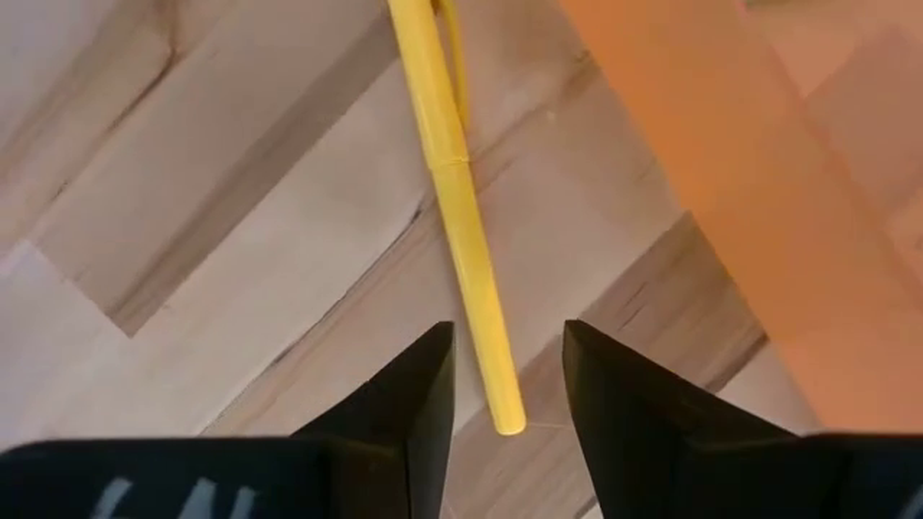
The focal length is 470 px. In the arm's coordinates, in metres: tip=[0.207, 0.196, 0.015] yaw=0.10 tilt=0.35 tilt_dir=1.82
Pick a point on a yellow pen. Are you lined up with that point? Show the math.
Yellow pen: at (455, 188)
Where the gripper would land: (513, 324)
Offset right in the image ≈ -0.016 m
Offset up in the image ≈ 0.038 m
Image right, in the arm's axes = (cos(yaw), sin(yaw)) = (cos(0.10), sin(0.10)) = (0.995, 0.100)
Image up, in the arm's axes = (-sin(yaw), cos(yaw)) = (-0.100, 0.995)
Move = offset right × image right + offset up × image up = -0.016 × (0.995, 0.100) + 0.038 × (-0.100, 0.995) = (-0.020, 0.036) m
Target = tip + move = (0.207, 0.196) + (-0.020, 0.036) = (0.187, 0.232) m
Distance to move = √((-0.020)² + 0.036²) = 0.041 m
Lined up (within 0.02 m)? 0.041 ≥ 0.02, so no
